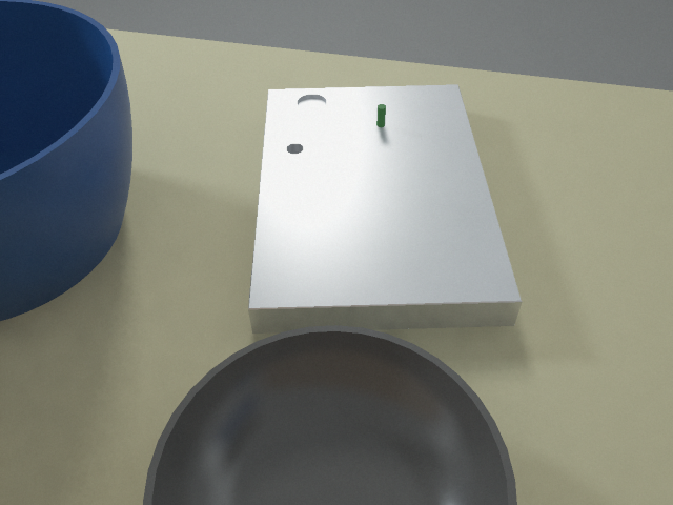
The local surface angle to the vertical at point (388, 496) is 90 deg.
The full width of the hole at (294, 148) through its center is 1 centimeter.
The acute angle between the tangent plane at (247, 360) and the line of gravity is 22 deg.
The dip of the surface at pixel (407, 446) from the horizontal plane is 26 deg.
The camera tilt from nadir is 43 deg.
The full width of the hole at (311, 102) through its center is 2 centimeters.
